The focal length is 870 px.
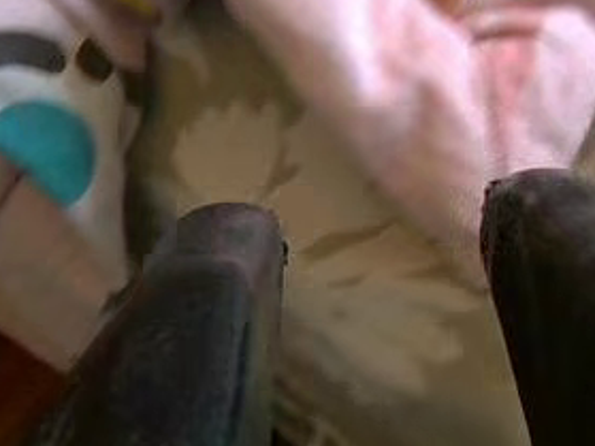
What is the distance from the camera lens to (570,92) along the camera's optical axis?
20.1 cm

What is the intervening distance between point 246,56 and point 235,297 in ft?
0.57

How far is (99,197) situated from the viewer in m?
0.24

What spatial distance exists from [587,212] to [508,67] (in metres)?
0.12

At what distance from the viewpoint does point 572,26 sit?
0.20 metres

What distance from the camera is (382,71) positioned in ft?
0.63

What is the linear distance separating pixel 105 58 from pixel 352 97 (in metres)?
0.08

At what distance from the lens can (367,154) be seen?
197 mm

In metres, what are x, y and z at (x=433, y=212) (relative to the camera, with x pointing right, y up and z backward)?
(0.032, 0.002, -0.198)

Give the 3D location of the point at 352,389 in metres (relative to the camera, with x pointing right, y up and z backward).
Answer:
(0.016, -0.048, -0.244)

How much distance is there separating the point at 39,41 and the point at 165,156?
0.156ft

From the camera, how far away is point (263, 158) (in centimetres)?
23.7

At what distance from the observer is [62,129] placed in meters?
0.23

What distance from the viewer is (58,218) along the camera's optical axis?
25.0 cm

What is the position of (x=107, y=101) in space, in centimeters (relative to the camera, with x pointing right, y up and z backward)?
(-5.1, 3.3, -23.6)

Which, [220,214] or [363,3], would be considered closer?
[220,214]

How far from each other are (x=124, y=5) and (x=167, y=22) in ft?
0.04

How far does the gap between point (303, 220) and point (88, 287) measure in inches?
3.18

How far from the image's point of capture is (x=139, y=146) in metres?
0.25
